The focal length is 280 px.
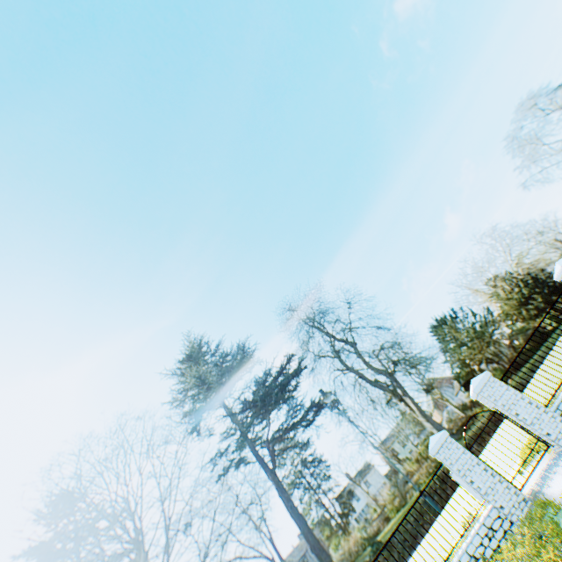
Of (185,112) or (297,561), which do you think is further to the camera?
(185,112)

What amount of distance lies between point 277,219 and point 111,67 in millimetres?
44120

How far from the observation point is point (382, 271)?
2594 inches

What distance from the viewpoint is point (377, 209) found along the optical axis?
6506 cm

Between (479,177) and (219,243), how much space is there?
188ft

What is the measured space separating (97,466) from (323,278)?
60123mm

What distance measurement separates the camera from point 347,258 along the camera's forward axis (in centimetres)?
6806

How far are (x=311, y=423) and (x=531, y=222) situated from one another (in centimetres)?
5878

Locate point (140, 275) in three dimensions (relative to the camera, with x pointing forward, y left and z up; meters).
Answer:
(65.62, 32.92, 1.33)

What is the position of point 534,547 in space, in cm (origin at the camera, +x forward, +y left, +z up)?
(506, -456, -480)

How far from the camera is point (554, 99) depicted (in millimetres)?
46969

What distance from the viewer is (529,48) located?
46312 mm

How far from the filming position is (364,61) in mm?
56219

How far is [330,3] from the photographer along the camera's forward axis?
52.6 meters

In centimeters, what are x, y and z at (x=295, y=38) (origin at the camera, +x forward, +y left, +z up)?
(5622, -290, 4858)

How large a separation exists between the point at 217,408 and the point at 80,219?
5082cm

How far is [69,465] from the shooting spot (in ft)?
171

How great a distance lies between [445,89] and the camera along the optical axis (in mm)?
53844

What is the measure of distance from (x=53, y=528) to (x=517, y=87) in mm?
109492

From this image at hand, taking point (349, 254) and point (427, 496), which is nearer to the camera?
point (427, 496)
